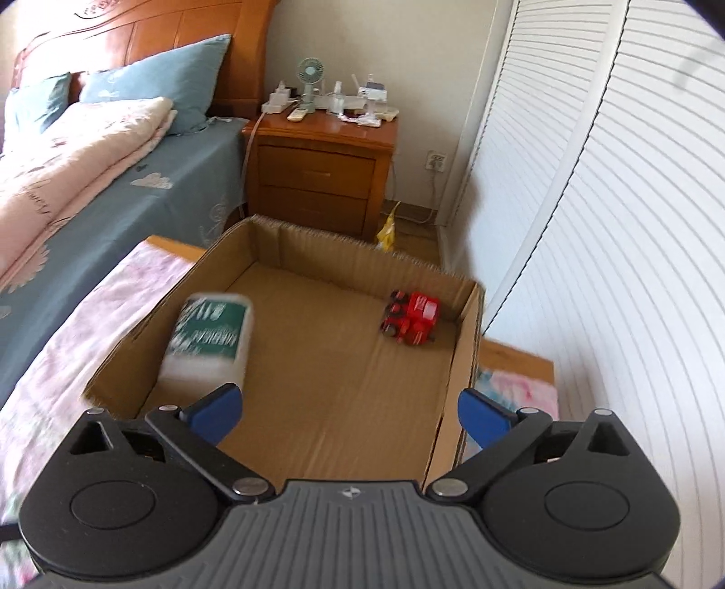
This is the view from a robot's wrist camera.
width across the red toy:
49 millimetres
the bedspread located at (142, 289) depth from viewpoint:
344 millimetres
